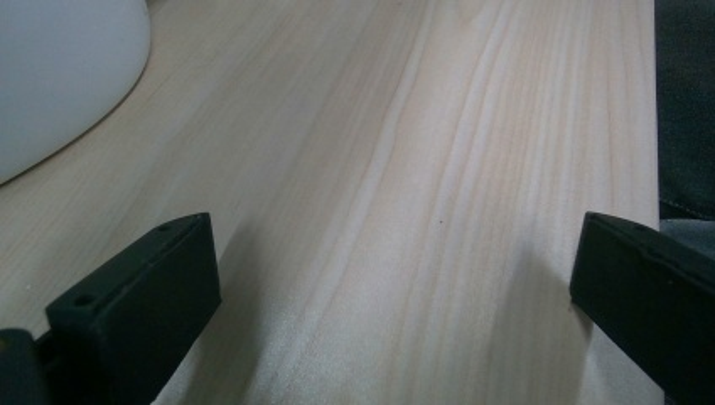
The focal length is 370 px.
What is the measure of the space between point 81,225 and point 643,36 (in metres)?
0.21

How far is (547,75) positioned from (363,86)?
6.7 centimetres

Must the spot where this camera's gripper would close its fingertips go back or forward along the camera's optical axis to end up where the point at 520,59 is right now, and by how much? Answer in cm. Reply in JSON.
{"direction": "forward", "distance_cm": 2.2}

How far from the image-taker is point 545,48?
0.14 m

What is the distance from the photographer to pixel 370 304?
0.309 ft

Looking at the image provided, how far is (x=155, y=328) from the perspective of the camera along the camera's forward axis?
0.06 meters

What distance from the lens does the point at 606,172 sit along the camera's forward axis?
113 millimetres

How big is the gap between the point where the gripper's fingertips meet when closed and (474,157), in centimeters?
3.4

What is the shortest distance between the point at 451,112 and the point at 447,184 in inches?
1.12

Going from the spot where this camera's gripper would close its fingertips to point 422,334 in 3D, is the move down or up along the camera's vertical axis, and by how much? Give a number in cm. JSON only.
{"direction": "down", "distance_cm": 2.6}

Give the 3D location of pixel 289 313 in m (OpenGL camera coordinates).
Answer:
(-0.017, -0.028, -0.093)

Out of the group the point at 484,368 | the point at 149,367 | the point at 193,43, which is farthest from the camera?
the point at 193,43

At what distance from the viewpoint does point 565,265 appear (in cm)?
9.9

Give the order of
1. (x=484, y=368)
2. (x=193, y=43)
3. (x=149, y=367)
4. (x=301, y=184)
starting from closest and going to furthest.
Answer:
1. (x=149, y=367)
2. (x=484, y=368)
3. (x=301, y=184)
4. (x=193, y=43)

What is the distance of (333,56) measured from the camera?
0.442 ft

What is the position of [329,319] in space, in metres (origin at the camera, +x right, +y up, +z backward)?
(-0.007, -0.030, -0.092)

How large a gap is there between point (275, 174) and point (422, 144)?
0.155 feet

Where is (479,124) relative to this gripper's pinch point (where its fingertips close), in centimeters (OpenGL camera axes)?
(3.0, 3.2, -0.8)

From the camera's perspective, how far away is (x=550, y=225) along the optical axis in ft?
0.34

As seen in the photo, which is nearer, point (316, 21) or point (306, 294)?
point (306, 294)

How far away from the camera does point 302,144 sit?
0.12m

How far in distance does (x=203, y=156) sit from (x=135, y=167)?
0.068 ft

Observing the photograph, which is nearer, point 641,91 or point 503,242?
point 503,242

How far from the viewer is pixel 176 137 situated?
118mm

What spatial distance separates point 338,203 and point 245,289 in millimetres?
35

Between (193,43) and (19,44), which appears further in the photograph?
(193,43)

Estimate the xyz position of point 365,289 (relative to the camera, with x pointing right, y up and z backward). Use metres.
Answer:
(0.002, -0.023, -0.096)
